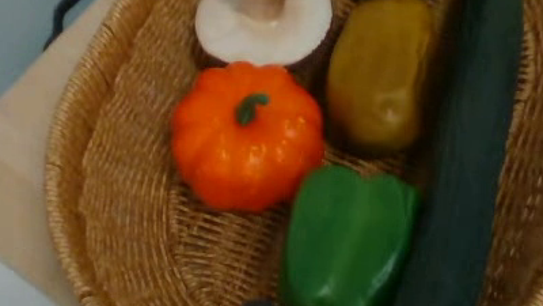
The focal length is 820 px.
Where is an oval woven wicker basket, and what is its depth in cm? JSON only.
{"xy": [162, 268], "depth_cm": 45.2}
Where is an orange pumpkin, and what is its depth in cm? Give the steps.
Position in the image: (246, 139)
Opposite edges: (171, 136), (322, 136)
Size in pixels = 322 - 171 = 151 px
Physical size ~ 7.9 cm
Depth = focal length * physical size / size in pixels = 820 * 7.9 / 151 = 42.9 cm
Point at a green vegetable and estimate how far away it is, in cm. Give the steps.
Position in the image: (352, 221)
Opposite edges: (287, 242), (400, 265)
Size in pixels = sqrt((400 - 287)**2 + (265 - 242)**2) = 115 px
Physical size ~ 5.4 cm
Depth = focal length * physical size / size in pixels = 820 * 5.4 / 115 = 38.5 cm
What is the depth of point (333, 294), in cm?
37.9
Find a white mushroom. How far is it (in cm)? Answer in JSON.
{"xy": [268, 12], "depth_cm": 46.1}
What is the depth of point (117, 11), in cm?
44.1
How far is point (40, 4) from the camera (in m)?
0.669
